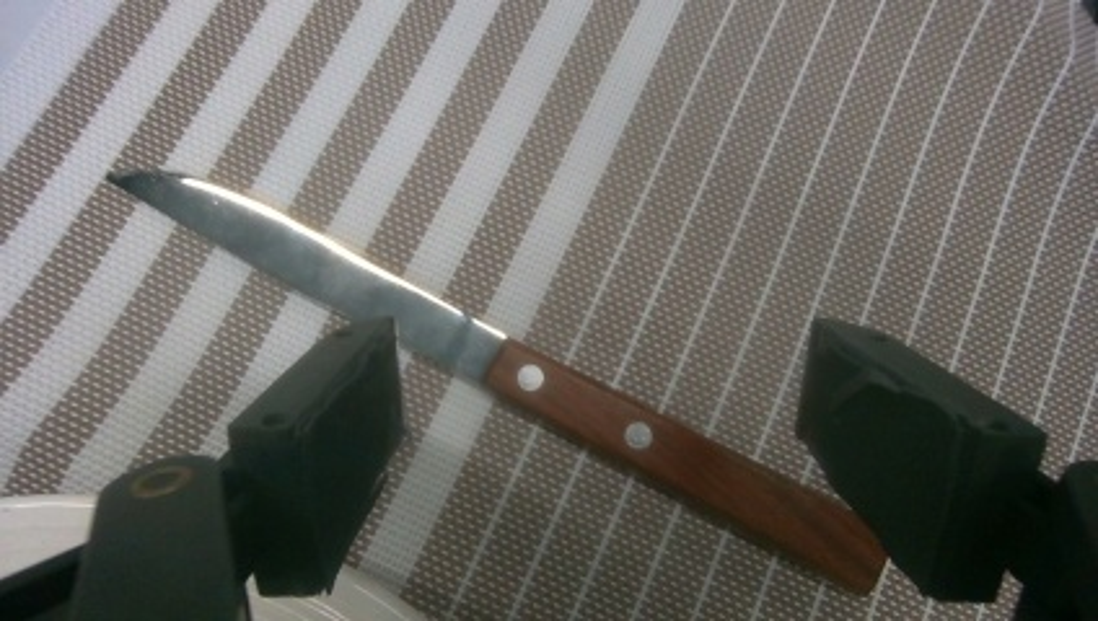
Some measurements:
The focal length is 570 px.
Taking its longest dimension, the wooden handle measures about 10 cm.
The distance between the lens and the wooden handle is 13 cm.
